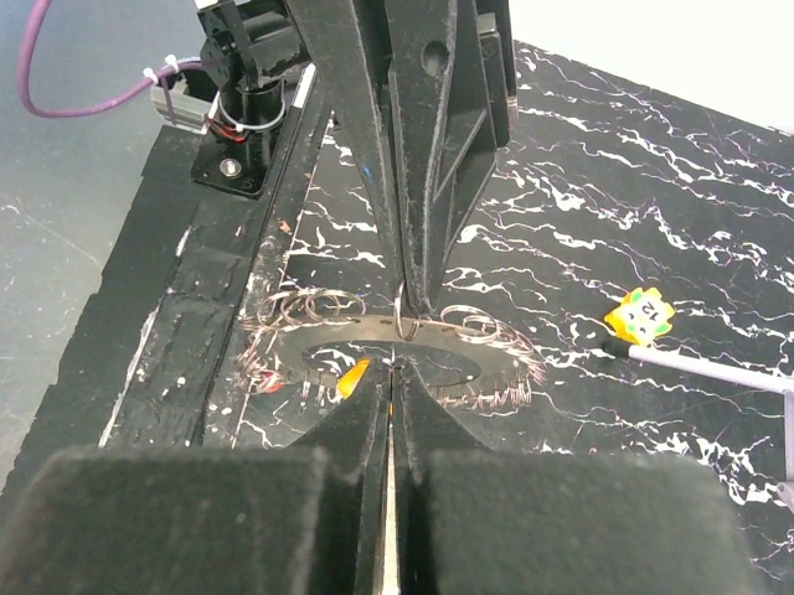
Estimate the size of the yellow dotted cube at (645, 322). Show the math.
True size ≈ 5.3 cm
Endpoints: (625, 298), (658, 337)
Size in pixels = √((658 - 625)² + (337 - 298)²) = 51 px
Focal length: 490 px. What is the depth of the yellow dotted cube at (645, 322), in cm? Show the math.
Distance = focal length × true size / size in pixels = 490 × 5.3 / 51 = 50.9 cm
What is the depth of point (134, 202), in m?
0.453
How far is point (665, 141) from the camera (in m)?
0.648
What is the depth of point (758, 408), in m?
0.534
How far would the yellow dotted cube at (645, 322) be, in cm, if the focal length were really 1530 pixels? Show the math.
Distance = focal length × true size / size in pixels = 1530 × 5.3 / 51 = 159.0 cm
